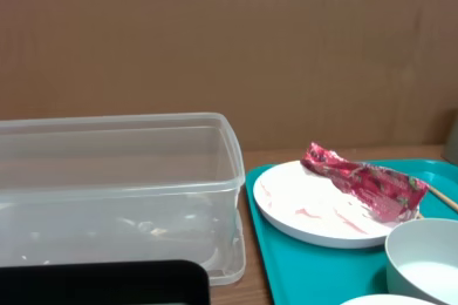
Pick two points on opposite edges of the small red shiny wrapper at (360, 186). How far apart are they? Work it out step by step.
Physical size ~ 12.1 cm
Edges: (307, 168), (417, 206)
Apparent size = sqrt((417 - 307)**2 + (206 - 168)**2) = 116 px
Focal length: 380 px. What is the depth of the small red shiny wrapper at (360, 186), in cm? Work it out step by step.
Depth = focal length * physical size / apparent size = 380 * 12.1 / 116 = 39.6 cm
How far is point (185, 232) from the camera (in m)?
0.317
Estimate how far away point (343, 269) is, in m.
0.365
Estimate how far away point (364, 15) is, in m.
0.536
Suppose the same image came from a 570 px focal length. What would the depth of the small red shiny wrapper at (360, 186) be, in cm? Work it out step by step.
Depth = focal length * physical size / apparent size = 570 * 12.1 / 116 = 59.5 cm
